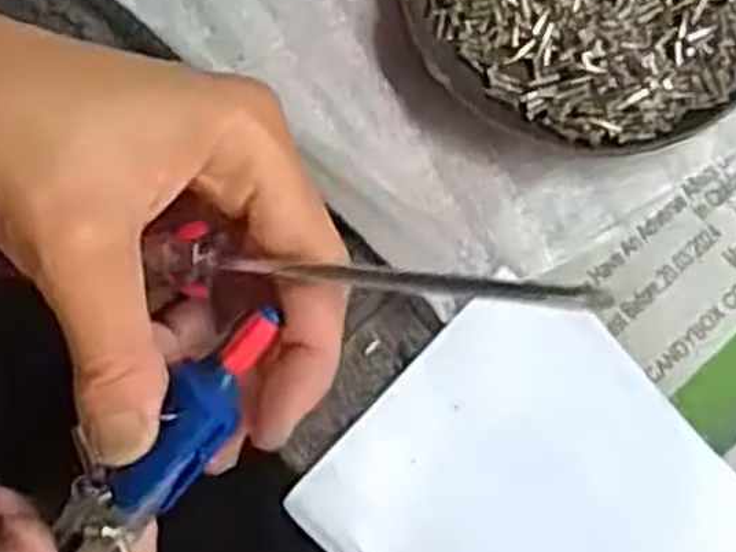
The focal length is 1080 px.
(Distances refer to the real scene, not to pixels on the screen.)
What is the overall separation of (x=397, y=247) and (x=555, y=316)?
0.165ft

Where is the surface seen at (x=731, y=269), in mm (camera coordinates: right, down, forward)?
(107, -2, 317)

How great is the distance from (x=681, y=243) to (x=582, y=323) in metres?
0.039

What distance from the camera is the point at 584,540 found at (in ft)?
1.000

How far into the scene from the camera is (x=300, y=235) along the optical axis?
25.7 centimetres

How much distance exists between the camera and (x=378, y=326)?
322mm

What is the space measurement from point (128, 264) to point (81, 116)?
1.37 inches

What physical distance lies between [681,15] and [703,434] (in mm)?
126

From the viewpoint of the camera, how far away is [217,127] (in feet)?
0.823

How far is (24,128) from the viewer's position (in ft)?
0.770

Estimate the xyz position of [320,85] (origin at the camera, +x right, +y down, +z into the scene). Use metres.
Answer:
(-0.015, -0.060, 0.335)

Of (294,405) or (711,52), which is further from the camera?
(711,52)

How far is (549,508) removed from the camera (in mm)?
308

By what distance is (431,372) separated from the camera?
31.7 cm

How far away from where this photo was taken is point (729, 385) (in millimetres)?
311

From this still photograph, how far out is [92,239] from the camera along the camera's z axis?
237mm

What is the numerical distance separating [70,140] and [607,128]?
15.8 cm

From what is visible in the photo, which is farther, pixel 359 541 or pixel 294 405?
pixel 359 541

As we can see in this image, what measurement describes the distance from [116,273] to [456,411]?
0.115 m

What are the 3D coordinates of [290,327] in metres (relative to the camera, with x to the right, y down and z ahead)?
(-0.018, 0.012, 0.259)
